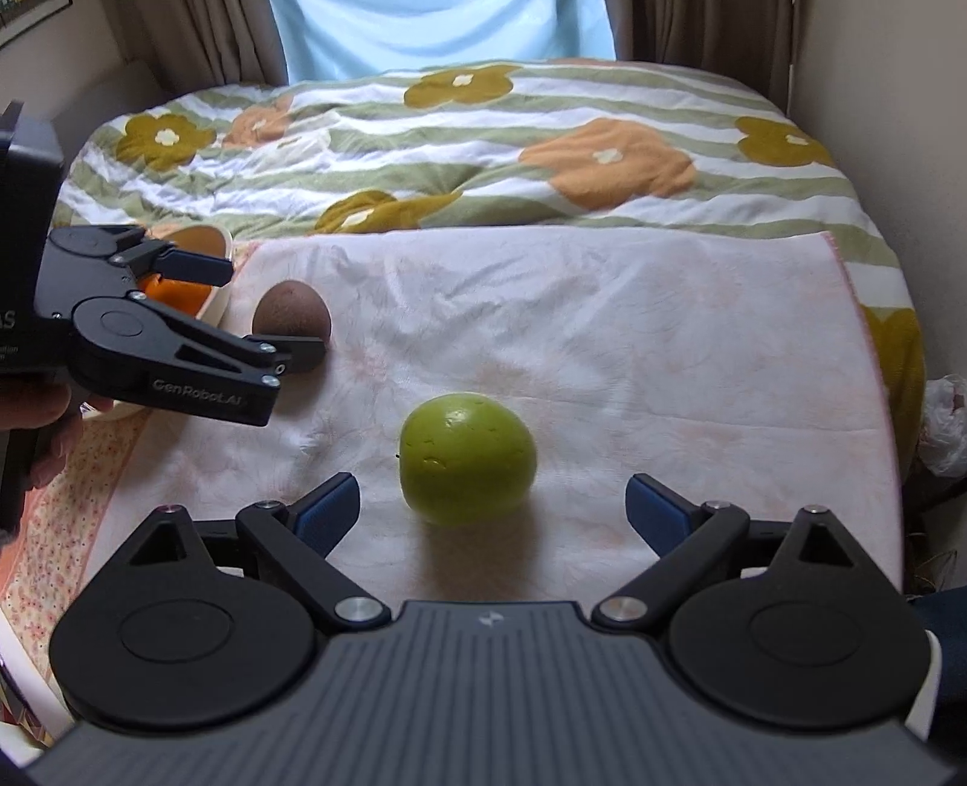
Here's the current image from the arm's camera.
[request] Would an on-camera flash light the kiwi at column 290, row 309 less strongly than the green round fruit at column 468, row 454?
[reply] yes
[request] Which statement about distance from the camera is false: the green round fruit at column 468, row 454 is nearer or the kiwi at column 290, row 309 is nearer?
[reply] the kiwi is nearer
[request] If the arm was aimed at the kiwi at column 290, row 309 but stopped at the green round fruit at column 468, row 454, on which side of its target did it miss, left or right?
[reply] right
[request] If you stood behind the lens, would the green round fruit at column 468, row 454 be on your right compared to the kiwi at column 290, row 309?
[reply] yes
